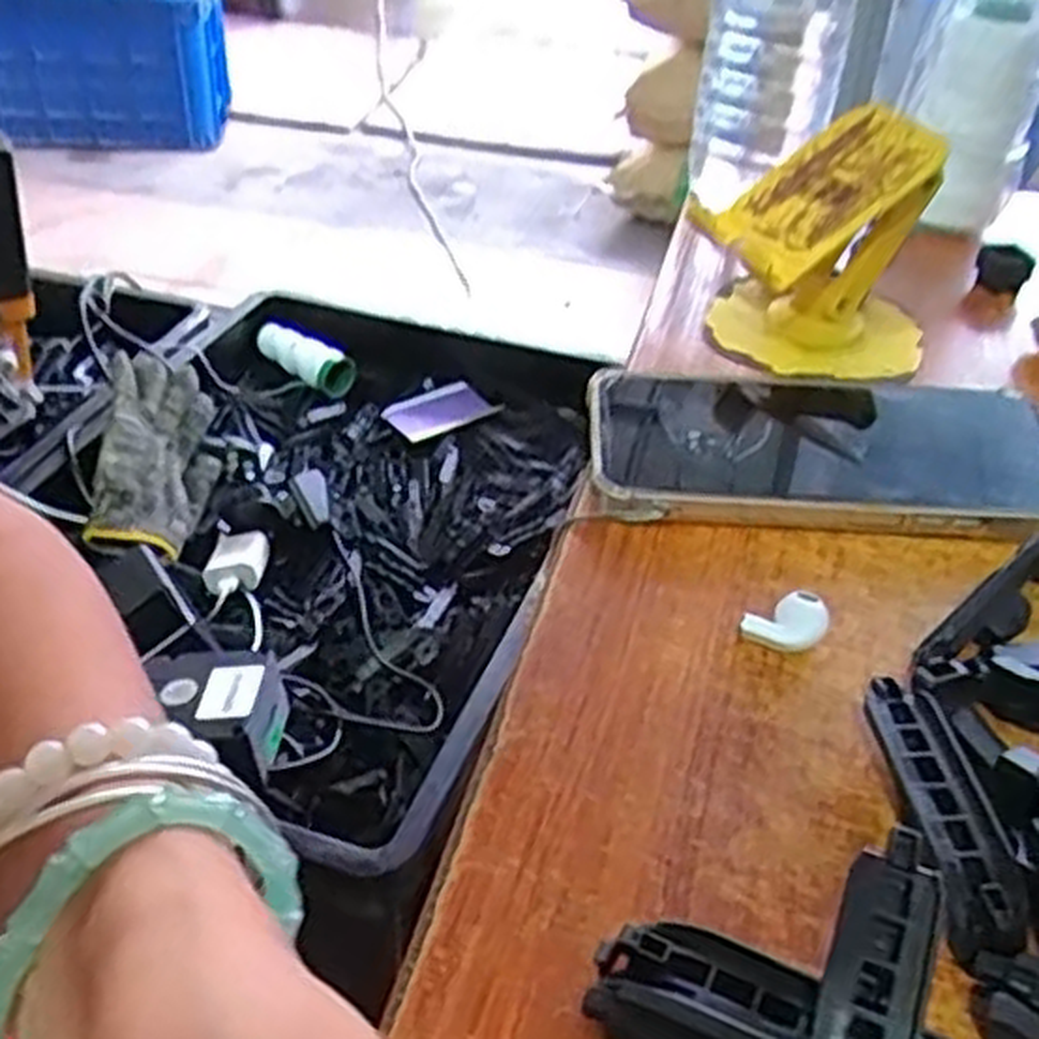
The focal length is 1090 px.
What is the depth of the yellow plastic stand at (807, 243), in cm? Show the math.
Edges: (865, 103), (865, 380)
Actual size ~ 11.4 cm
Apparent size = 380 - 103 = 277 px
Distance = focal length * actual size / apparent size = 1090 * 11.4 / 277 = 44.9 cm
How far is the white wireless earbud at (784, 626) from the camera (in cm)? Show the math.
Edges: (743, 638), (823, 600)
Actual size ~ 2.6 cm
Apparent size = sqrt((823 - 743)**2 + (638 - 600)**2) = 89 px
Distance = focal length * actual size / apparent size = 1090 * 2.6 / 89 = 31.8 cm
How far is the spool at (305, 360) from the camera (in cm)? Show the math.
Edges: (258, 331), (354, 383)
Actual size ~ 10.7 cm
Apparent size = sqrt((354 - 258)**2 + (383 - 331)**2) = 109 px
Distance = focal length * actual size / apparent size = 1090 * 10.7 / 109 = 107.0 cm
